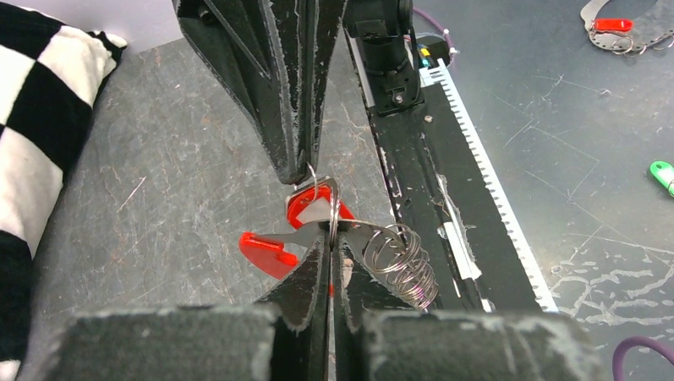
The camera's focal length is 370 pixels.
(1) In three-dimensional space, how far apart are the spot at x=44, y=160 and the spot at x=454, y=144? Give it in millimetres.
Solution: 605
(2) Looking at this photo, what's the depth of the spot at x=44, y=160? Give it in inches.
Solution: 21.7
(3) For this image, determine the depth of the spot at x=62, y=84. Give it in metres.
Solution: 0.622
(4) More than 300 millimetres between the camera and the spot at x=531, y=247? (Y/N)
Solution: Y
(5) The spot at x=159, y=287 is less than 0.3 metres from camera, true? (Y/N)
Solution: N
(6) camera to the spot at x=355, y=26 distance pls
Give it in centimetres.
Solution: 48.1
